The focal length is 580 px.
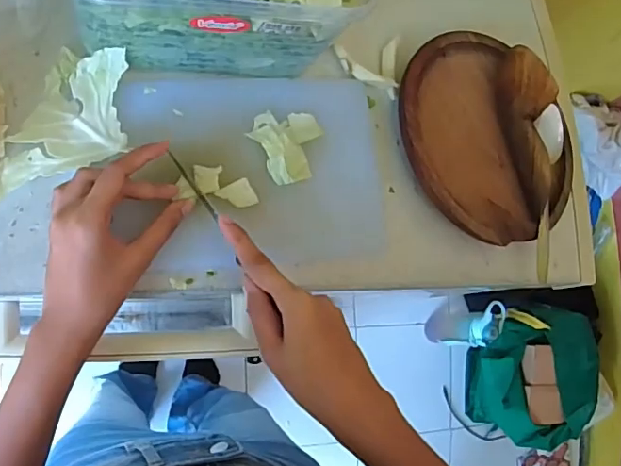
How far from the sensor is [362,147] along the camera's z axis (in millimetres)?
478

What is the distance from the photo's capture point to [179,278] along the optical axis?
0.417 meters

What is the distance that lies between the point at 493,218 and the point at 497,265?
1.75 inches

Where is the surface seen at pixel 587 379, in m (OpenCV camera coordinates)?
(0.724, 0.341, 1.321)

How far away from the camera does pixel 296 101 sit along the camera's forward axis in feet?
1.518

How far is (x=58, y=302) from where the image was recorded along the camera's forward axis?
0.356m

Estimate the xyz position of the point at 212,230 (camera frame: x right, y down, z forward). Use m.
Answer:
(-0.073, -0.002, 0.432)

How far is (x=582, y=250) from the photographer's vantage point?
55.3cm

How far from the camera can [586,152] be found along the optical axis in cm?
143.9

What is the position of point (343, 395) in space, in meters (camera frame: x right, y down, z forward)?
(0.024, 0.103, 0.366)

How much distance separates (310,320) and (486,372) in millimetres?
1176

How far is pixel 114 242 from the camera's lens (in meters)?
0.360

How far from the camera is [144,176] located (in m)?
0.396

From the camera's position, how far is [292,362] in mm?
367

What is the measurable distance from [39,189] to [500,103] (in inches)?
16.03
